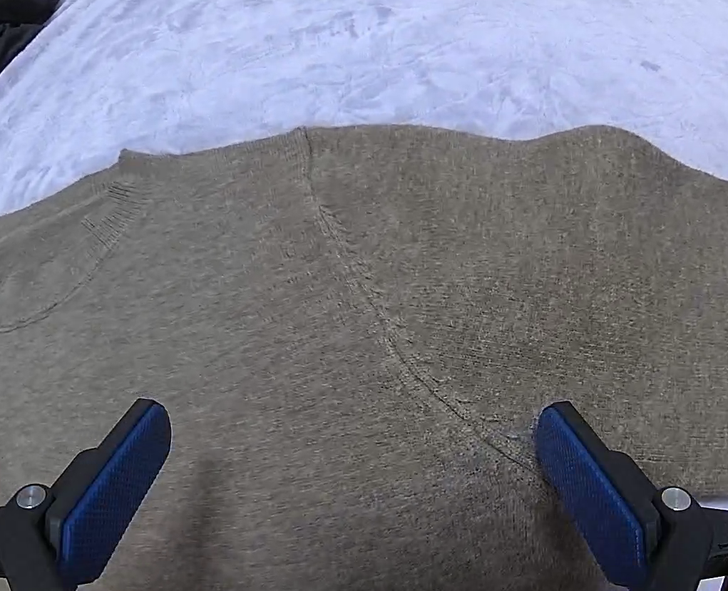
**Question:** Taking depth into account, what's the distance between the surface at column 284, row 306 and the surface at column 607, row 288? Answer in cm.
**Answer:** 11.2 cm.

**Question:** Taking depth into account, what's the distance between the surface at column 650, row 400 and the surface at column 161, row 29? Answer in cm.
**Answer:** 39.9 cm.

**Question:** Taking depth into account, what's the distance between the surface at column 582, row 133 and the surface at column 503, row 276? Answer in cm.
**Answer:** 7.1 cm.

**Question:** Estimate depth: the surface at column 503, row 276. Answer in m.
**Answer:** 0.142 m.

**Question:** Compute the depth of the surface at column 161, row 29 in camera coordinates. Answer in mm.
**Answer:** 287 mm.

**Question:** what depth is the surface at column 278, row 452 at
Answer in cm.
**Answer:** 13.2 cm.

